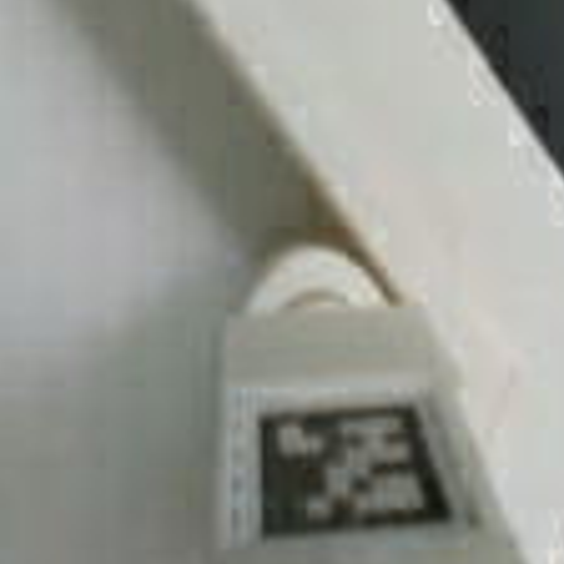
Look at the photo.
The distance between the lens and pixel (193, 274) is 16 cm.
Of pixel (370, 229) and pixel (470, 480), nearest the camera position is pixel (470, 480).
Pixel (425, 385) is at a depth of 10 cm.
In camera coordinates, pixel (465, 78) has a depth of 14 cm.
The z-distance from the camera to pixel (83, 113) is 16 cm.
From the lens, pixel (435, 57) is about 14 cm away.
